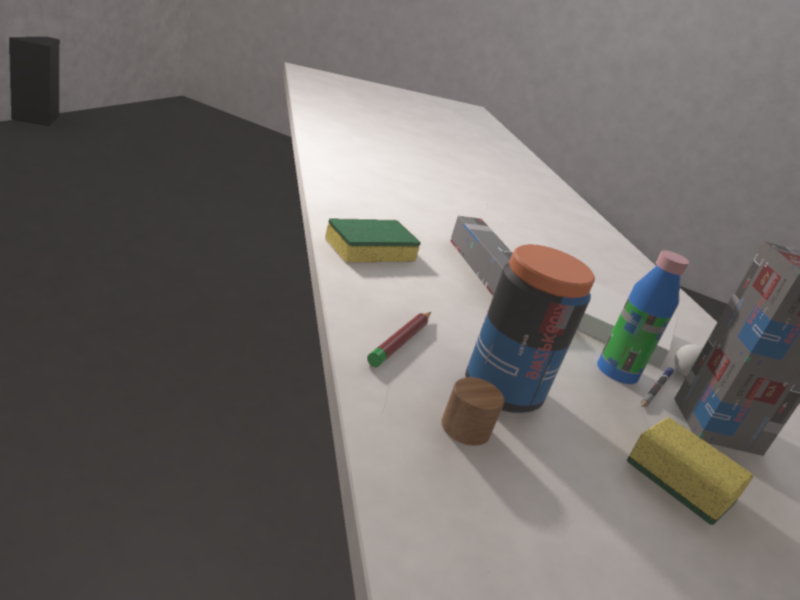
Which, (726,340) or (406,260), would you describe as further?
(406,260)

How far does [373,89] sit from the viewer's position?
179.8 centimetres

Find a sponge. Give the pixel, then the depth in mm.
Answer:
(689, 469), 572 mm

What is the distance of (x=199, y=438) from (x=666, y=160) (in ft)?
8.740

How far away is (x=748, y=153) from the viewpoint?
3119 millimetres

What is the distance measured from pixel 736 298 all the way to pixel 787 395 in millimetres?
106

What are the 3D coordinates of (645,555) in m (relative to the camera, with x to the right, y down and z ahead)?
(0.193, 0.201, 0.515)

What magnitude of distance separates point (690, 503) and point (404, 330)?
312mm

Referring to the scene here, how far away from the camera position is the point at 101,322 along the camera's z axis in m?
1.939

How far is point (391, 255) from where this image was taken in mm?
857

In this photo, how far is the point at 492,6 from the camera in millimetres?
3305

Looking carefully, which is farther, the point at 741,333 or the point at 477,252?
the point at 477,252

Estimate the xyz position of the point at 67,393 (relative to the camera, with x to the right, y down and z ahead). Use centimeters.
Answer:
(-84.0, 23.6, 165.3)

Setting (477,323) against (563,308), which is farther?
(477,323)

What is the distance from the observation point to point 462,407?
564 mm

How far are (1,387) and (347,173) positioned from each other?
1.104 m

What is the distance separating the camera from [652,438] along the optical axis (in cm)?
59.6

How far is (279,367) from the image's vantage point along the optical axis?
196.8cm
